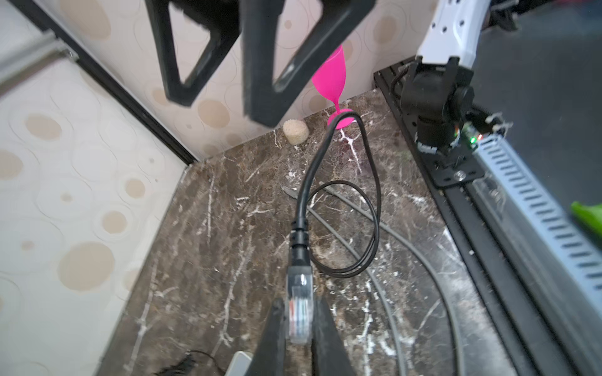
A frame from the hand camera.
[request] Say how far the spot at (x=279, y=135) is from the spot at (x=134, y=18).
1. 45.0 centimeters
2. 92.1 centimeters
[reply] 1.
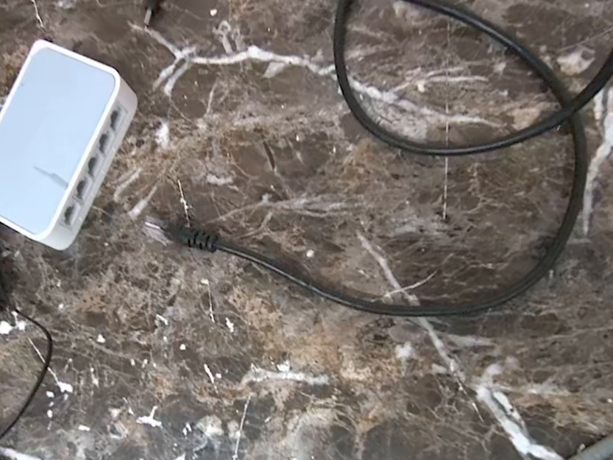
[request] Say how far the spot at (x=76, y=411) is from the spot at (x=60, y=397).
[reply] 1.3 centimeters
